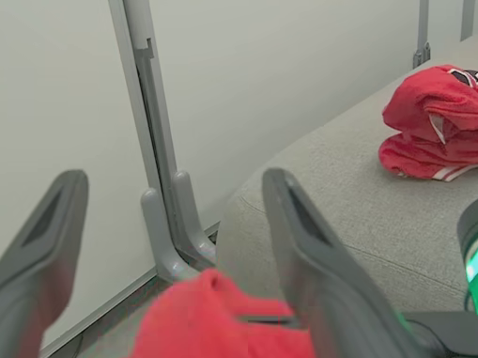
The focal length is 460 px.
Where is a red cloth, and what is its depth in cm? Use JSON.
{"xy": [461, 124], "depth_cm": 43.5}
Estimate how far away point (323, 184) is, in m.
0.542
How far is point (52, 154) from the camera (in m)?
0.694
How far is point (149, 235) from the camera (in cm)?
86.9
